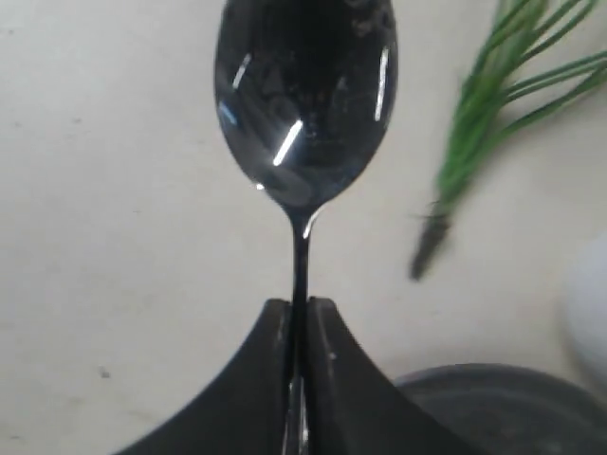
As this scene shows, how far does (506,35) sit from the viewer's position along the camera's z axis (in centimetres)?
24.0

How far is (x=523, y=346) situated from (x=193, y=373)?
0.172 m

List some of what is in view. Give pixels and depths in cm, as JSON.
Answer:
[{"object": "spoon", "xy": [304, 105], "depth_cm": 10.2}]

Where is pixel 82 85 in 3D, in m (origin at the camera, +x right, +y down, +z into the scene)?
(-0.102, -0.057, 0.220)

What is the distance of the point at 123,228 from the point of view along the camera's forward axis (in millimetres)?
224

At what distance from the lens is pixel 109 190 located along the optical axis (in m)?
0.223

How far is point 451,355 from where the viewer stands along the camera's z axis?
0.247 meters

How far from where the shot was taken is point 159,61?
222 mm

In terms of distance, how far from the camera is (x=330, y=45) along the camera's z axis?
99mm

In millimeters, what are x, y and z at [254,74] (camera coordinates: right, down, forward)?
(-10, -29, 101)

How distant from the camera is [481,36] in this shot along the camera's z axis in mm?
238

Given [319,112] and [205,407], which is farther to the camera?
[319,112]

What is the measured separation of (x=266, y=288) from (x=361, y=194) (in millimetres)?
67

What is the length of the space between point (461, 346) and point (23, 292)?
218 mm

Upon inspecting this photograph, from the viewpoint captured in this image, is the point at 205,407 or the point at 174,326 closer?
the point at 205,407

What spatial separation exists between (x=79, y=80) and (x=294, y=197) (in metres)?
0.162

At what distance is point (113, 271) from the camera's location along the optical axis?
0.224 meters

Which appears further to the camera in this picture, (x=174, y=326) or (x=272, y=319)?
(x=174, y=326)
